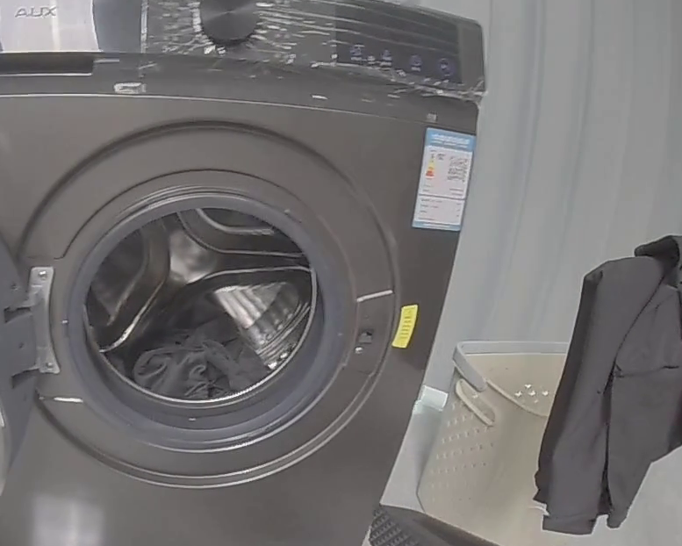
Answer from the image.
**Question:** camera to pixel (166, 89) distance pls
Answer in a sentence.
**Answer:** The camera is separated from pixel (166, 89) by 15.8 in.

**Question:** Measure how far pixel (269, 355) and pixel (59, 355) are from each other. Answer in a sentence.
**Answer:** The vector from pixel (269, 355) to pixel (59, 355) has a length of 17.1 in.

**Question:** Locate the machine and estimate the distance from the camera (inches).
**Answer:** (220, 279), 31.0 in

